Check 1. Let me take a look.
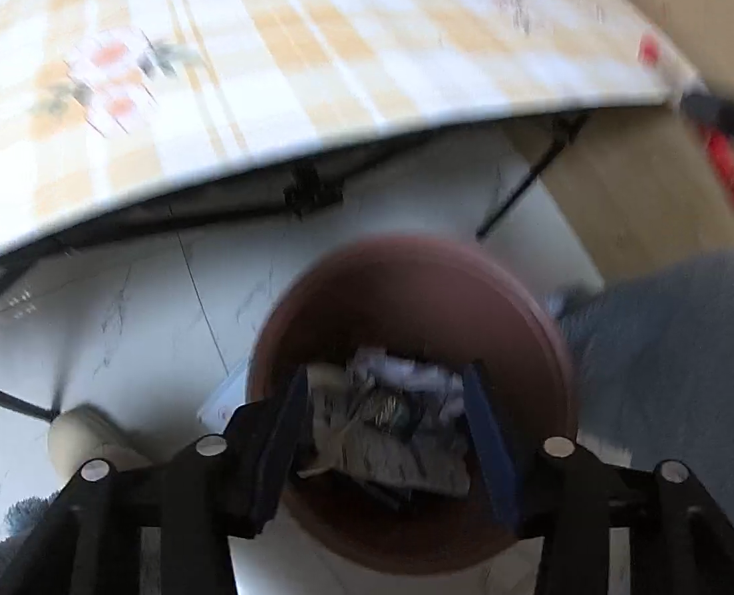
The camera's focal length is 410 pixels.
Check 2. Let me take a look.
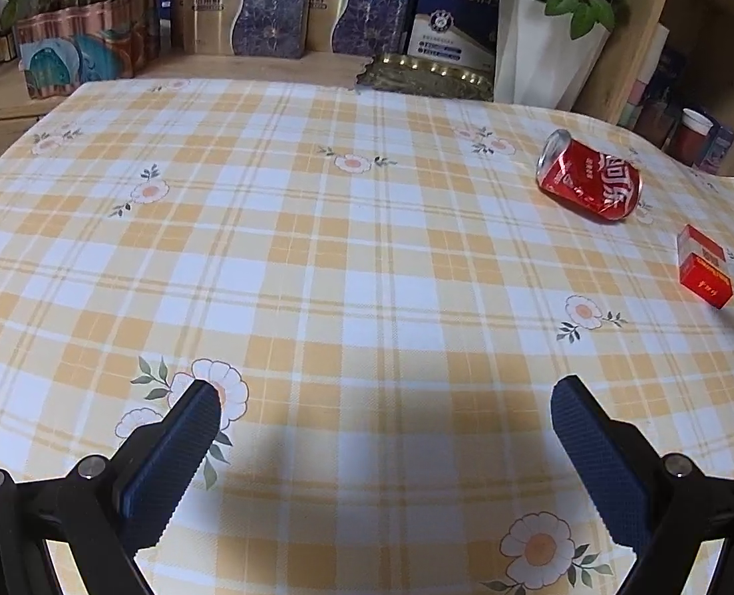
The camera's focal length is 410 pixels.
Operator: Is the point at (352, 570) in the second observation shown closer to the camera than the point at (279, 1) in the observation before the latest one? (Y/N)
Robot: Y
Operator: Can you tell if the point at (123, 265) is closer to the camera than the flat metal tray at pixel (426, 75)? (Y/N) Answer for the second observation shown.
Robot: Y
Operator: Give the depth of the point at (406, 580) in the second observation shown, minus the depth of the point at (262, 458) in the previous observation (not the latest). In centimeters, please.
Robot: 6.1 cm
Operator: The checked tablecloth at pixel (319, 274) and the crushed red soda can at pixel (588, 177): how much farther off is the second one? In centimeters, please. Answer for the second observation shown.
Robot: about 8.1 cm
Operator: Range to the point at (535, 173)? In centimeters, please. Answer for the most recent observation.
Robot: about 37.9 cm
